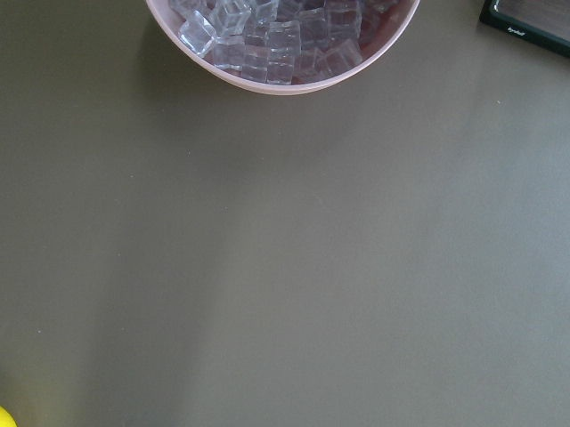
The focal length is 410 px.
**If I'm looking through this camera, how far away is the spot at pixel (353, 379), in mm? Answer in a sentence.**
I'd estimate 370 millimetres.

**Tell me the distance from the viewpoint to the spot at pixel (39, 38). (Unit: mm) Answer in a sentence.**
It's roughly 360 millimetres from the lens.

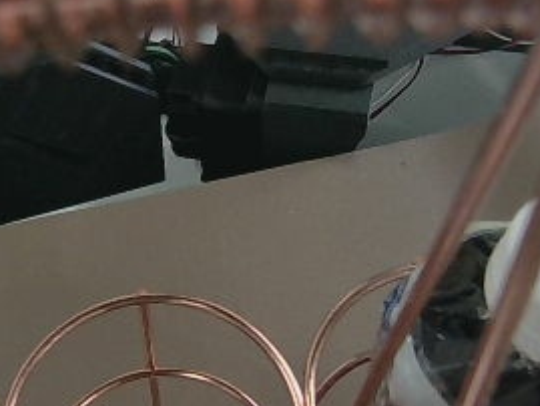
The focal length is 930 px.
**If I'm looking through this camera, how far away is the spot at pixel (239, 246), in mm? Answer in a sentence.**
I'd estimate 426 millimetres.

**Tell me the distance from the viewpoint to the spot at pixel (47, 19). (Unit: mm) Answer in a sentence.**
It's roughly 80 millimetres from the lens.

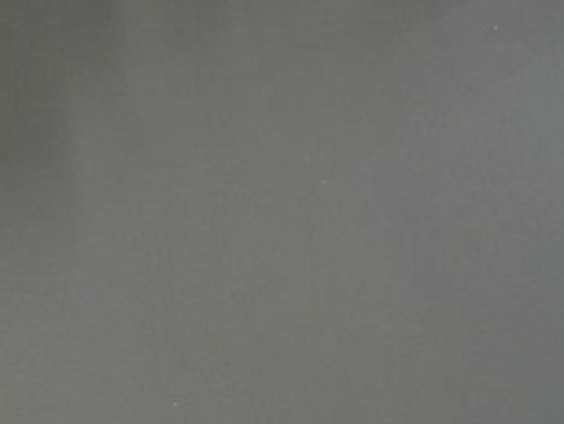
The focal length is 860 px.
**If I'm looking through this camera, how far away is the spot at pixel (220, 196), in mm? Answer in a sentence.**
I'd estimate 417 millimetres.

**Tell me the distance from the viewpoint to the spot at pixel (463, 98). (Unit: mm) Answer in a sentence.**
It's roughly 424 millimetres from the lens.

